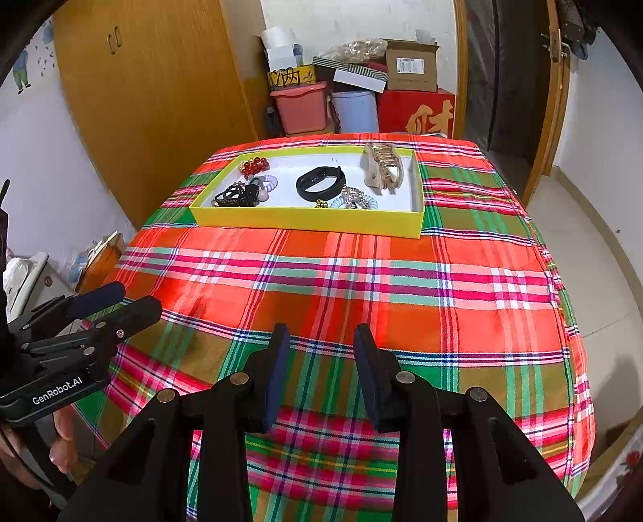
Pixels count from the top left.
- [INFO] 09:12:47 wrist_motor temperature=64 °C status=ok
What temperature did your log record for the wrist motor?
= The log recorded 64 °C for the wrist motor.
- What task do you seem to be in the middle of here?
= Sorting or picking up small accessories
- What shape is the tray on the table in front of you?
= The tray is rectangular.
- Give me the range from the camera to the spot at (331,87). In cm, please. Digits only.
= 83.4
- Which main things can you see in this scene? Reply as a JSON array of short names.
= ["table", "checked tablecloth", "shallow tray", "hair accessories", "wooden cupboard", "cardboard box", "pink bin", "doorway", "gripper"]
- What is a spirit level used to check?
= A spirit level is used to check whether a surface is perfectly horizontal or vertical.
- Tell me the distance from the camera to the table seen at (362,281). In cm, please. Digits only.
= 21.3
